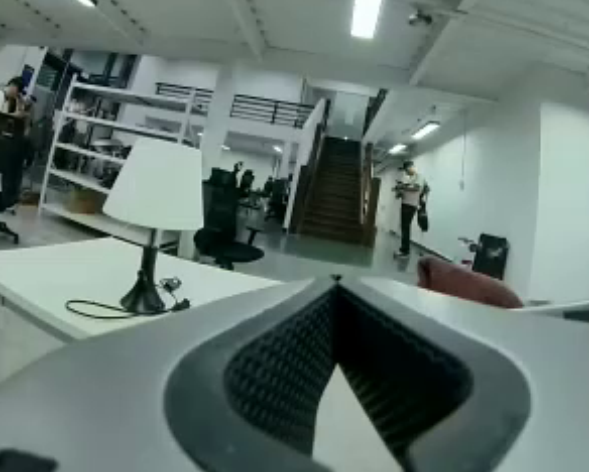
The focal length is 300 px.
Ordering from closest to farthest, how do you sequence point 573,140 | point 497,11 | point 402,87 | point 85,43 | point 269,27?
point 497,11
point 573,140
point 269,27
point 402,87
point 85,43

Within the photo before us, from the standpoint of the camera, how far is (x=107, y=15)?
2.860 m

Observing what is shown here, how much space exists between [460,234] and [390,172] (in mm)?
1553

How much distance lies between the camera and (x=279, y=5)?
8.012ft

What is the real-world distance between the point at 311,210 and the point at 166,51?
325.1 centimetres

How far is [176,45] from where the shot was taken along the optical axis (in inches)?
140.11

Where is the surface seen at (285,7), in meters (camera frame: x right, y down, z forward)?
(-0.145, -2.245, 2.460)

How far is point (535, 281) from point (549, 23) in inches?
94.92

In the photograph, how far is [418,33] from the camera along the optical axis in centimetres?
239.8

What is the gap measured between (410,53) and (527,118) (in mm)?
1506

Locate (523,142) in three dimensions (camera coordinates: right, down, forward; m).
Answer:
(2.426, -0.848, 2.604)

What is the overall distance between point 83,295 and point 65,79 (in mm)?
6570

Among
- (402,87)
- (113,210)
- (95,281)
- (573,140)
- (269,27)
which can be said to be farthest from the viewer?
(402,87)

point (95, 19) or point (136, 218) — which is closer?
point (136, 218)

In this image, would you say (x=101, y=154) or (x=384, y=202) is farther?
(x=384, y=202)

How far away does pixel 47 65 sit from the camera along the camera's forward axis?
14.977 feet

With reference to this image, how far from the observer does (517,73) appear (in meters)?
2.569

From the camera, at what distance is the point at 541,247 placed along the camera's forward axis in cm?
246.0

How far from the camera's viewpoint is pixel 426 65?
2696 mm

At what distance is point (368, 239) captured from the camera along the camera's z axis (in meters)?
4.717

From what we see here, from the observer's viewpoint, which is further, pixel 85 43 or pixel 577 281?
pixel 85 43

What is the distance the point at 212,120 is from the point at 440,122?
11.440ft

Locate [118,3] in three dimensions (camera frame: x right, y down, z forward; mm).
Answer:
(-2330, -2675, 2795)
